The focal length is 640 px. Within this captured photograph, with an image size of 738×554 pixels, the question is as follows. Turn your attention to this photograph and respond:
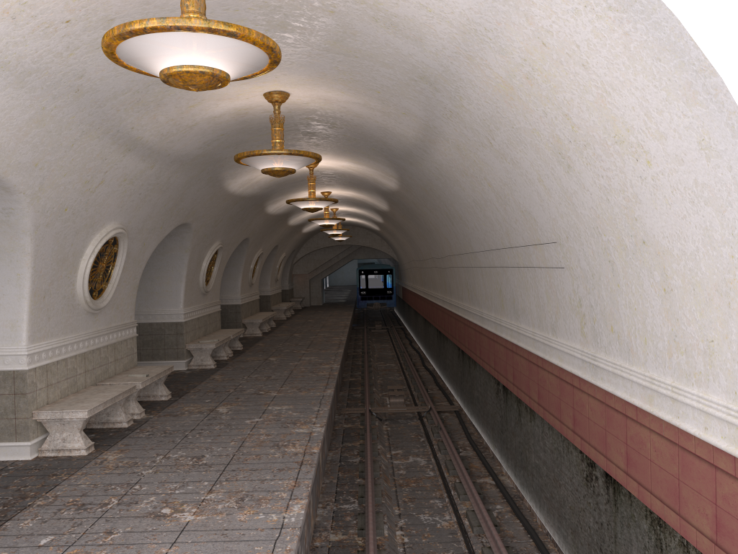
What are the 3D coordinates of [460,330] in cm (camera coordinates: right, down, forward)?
(184, 108, 1282)

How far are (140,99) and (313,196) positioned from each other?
6010mm

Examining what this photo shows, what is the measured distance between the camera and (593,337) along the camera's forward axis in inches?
209

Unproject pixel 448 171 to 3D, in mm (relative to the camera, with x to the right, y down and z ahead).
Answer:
(1009, -1337, 8095)

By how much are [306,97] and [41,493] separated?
4.95m

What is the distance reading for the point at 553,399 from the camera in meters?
6.58

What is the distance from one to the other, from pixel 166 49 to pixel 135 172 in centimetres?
485

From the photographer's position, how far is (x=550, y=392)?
668cm

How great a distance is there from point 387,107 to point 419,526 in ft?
16.2

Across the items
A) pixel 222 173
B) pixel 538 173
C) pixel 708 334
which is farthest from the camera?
pixel 222 173

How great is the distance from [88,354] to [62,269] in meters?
1.46

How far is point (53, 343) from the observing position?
7492 mm

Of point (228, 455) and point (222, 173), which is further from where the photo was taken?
point (222, 173)

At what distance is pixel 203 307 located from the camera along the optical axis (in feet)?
47.5

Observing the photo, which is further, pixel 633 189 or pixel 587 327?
pixel 587 327

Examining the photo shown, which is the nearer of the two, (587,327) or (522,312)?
(587,327)

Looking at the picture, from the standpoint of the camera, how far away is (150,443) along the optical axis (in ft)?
24.4

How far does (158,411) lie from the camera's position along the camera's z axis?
9138 millimetres

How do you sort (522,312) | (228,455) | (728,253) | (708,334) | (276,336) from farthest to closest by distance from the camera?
(276,336), (522,312), (228,455), (708,334), (728,253)

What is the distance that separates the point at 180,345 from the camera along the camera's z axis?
12925 mm

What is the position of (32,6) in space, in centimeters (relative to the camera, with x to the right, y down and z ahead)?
(-218, -175, 415)

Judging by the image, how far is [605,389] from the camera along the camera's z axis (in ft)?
16.6

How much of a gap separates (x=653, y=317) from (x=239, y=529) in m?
3.39
